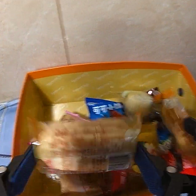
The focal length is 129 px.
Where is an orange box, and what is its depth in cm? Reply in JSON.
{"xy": [15, 138], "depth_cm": 15.6}
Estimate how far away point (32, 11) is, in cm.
13.0
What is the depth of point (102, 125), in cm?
9.5
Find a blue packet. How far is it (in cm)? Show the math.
Location: (104, 108)
Edges: (87, 108), (122, 104)
Apparent size = √((122 − 87)² + (108 − 104)²) = 35 px
Real size ≈ 7.4 cm
Depth = focal length × real size ÷ apparent size = 129 × 7.4 ÷ 35 = 27.3 cm
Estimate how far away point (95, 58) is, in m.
0.22
